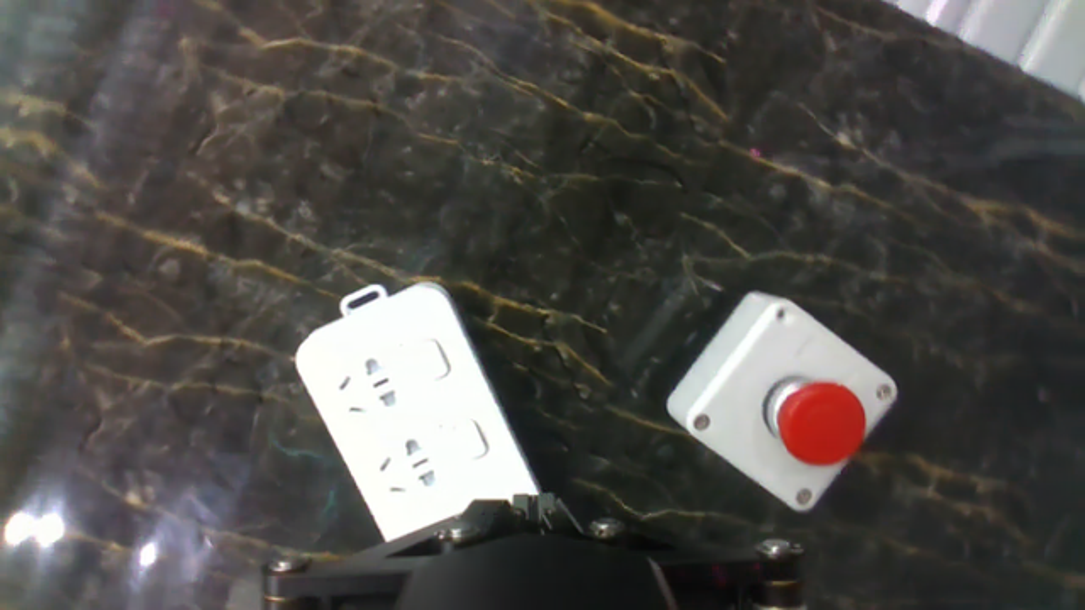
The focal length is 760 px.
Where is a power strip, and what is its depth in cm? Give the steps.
Location: (390, 371)
Edges: (335, 444), (483, 375)
Span in the image = sqrt((483 - 335)**2 + (444 - 375)**2) = 163 px
True span ~ 7.3 cm
Depth = focal length * true span / span in the image = 760 * 7.3 / 163 = 34.0 cm
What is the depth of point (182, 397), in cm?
36.4
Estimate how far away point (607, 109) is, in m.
0.38
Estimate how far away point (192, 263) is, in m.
0.36
